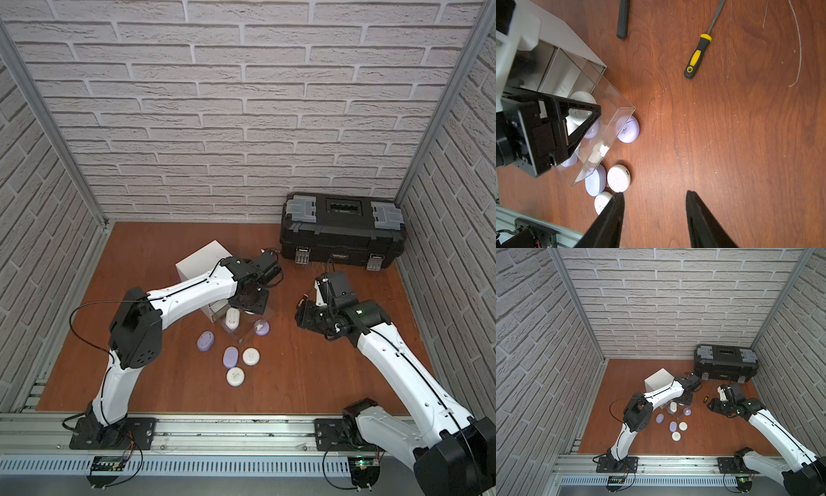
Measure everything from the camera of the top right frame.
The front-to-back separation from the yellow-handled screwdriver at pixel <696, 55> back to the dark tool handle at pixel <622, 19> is 0.045m.
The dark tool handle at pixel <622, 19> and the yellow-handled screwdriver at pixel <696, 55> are 0.154m apart.
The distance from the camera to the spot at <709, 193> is 0.226m.
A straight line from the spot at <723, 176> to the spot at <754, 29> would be 0.197m long.
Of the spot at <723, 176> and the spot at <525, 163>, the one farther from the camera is the spot at <723, 176>.
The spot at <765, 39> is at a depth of 0.187m.
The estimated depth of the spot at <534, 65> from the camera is 0.185m.
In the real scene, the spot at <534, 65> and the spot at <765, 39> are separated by 0.314m, point to point.
